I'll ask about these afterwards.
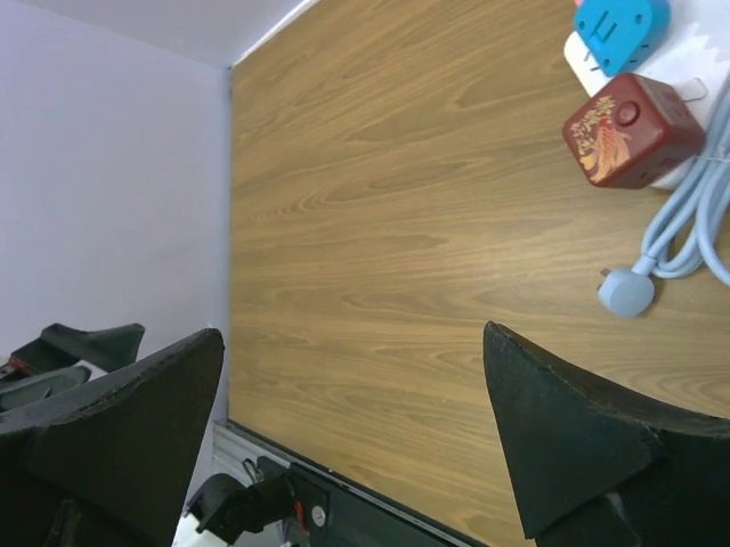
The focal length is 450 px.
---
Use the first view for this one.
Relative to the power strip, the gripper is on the left.
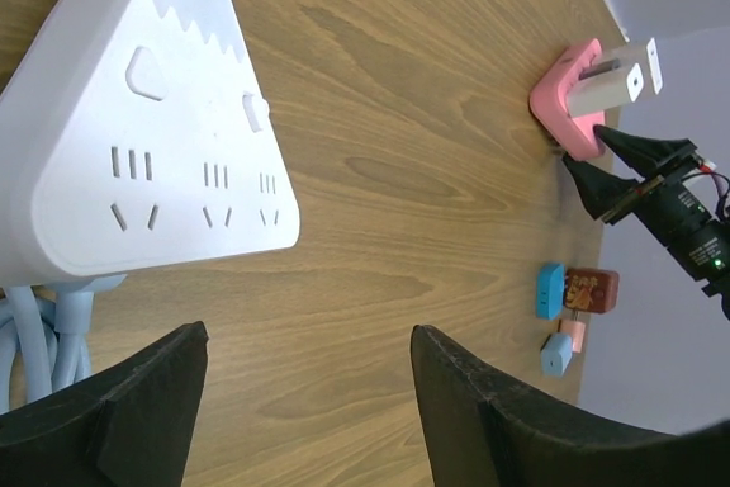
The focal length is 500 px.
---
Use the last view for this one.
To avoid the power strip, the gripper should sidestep right.
